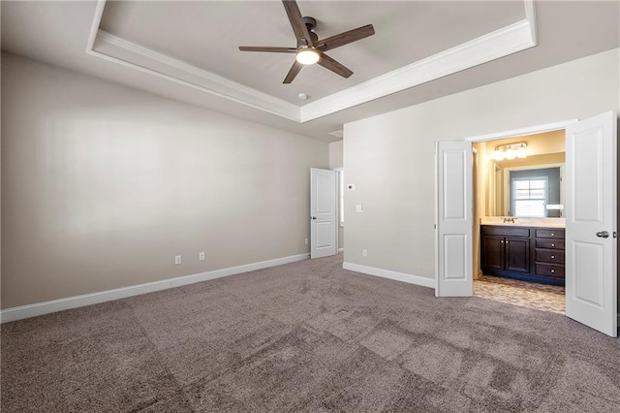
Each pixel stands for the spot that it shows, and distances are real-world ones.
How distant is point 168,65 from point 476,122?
13.6ft

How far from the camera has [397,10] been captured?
8.29ft

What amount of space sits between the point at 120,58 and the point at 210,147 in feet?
5.74

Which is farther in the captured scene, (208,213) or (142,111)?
(208,213)

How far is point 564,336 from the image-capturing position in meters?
2.49

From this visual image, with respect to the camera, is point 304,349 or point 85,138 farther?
point 85,138

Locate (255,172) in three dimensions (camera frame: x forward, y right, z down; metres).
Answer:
(5.20, -1.07, -0.67)

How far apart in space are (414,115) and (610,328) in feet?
11.0

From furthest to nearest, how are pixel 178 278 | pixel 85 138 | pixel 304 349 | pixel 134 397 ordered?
pixel 178 278, pixel 85 138, pixel 304 349, pixel 134 397

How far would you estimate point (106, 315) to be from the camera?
3.04 metres

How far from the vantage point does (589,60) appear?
291cm

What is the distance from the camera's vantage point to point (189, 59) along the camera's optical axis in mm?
3359

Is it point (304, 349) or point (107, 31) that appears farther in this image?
point (107, 31)

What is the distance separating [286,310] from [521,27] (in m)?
3.91

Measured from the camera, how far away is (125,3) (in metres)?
2.41

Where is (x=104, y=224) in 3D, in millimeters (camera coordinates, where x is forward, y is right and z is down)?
(3480, -2688, 234)

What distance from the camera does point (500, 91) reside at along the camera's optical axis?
349 centimetres

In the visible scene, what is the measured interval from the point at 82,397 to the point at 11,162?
2.71 m

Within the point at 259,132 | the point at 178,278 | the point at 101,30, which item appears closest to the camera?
the point at 101,30

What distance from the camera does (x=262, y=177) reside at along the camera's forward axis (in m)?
5.32

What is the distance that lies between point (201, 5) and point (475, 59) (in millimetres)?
2940

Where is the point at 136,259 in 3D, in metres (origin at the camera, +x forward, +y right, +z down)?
(3.75, -2.45, 0.74)

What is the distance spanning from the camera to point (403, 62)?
11.3ft
